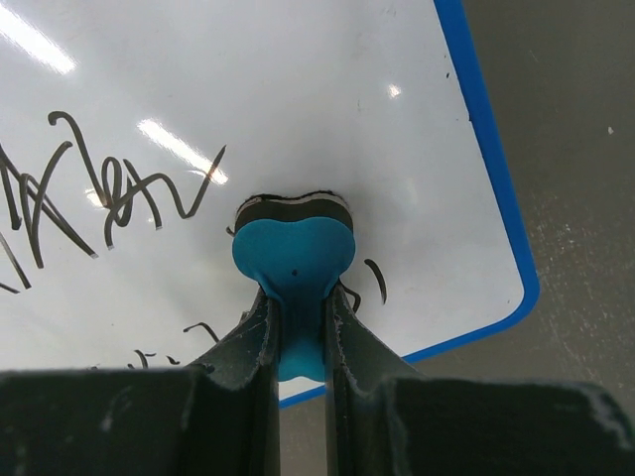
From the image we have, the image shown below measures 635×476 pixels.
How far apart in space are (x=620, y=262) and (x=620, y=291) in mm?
13

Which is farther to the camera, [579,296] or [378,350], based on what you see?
[579,296]

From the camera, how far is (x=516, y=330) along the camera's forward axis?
18.7 centimetres

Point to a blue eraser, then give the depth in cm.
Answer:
[293, 248], 12.0 cm

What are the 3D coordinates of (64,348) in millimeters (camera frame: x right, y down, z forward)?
(-112, 48, 171)

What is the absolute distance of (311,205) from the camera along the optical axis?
0.424ft

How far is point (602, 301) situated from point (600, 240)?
2.8cm

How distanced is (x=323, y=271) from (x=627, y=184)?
0.492 feet

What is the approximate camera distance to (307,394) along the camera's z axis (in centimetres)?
21.3

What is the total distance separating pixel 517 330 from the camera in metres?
0.19

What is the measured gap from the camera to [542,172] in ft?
0.59

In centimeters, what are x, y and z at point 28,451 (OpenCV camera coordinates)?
(-2.2, 1.6, 2.9)

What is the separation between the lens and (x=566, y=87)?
0.18 m

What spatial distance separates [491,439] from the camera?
3.1cm

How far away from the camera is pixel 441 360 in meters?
0.20

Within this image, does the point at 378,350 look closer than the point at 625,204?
Yes

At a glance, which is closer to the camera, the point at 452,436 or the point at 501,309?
the point at 452,436

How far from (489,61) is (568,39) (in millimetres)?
34
